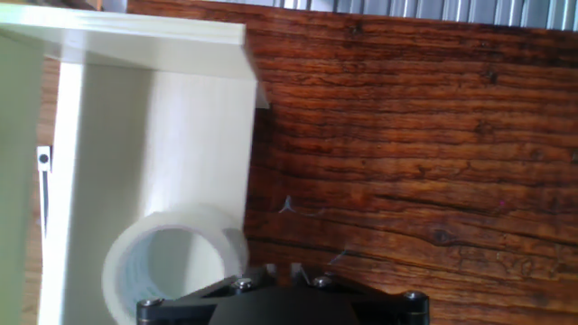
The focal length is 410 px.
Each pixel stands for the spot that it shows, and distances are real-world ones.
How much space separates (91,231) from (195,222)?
0.388 feet

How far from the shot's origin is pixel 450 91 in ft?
2.01

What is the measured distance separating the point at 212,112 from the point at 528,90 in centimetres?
49.9

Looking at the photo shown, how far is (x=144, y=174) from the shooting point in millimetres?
353

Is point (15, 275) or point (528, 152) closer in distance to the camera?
point (15, 275)

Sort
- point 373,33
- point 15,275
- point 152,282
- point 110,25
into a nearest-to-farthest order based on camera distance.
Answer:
point 110,25, point 15,275, point 152,282, point 373,33

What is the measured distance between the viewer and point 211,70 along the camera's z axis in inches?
12.83

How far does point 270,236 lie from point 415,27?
38.0 cm

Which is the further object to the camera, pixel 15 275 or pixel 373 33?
pixel 373 33

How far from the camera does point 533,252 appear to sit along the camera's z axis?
61.5 cm

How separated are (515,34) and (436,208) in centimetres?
28.3

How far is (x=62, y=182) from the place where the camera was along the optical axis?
0.35 meters

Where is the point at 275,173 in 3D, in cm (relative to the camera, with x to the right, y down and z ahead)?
(-2.5, 2.3, 61.3)

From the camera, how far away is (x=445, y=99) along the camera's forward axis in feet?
2.01

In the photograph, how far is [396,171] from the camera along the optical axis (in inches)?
24.16

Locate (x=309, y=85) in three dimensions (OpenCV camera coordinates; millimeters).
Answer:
(26, -110, 612)

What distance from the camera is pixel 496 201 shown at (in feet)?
2.02

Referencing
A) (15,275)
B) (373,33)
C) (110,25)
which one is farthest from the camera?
(373,33)

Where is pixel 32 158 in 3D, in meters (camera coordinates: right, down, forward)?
(-0.190, 0.000, 0.300)

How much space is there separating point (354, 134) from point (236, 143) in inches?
11.73

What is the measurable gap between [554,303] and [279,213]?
43.7cm

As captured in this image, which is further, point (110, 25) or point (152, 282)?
point (152, 282)

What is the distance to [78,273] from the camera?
0.35 meters
